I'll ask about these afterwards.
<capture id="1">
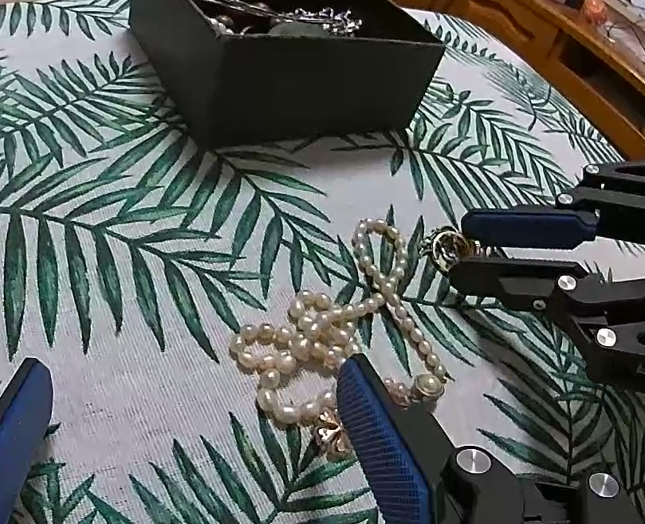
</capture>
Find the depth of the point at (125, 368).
135 mm

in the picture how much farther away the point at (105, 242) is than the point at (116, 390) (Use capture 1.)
30 mm

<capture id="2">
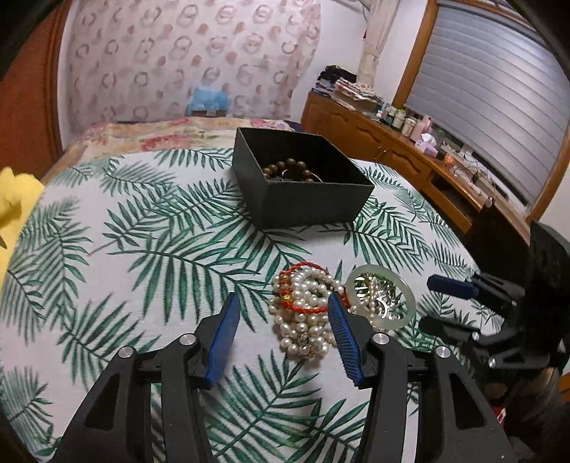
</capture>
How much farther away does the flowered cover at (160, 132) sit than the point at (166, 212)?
751 mm

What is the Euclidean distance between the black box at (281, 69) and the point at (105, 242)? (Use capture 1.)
98 mm

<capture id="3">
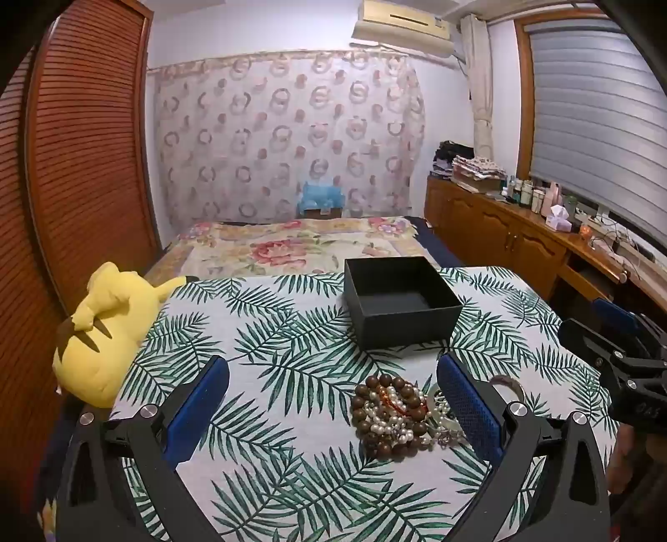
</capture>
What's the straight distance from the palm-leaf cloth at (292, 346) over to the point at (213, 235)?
1206 mm

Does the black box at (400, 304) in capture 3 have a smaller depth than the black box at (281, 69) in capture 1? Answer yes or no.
no

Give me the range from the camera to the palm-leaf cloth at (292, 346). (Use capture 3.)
306 mm

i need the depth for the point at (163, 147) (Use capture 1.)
198 mm

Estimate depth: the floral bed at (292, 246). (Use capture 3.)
1233 mm

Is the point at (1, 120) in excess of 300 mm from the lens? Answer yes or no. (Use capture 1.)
no

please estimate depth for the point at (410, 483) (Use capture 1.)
81 mm

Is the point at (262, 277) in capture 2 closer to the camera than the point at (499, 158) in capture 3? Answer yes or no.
yes

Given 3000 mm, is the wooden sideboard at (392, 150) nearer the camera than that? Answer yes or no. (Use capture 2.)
yes

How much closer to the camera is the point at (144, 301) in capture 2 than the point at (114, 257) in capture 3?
632 mm

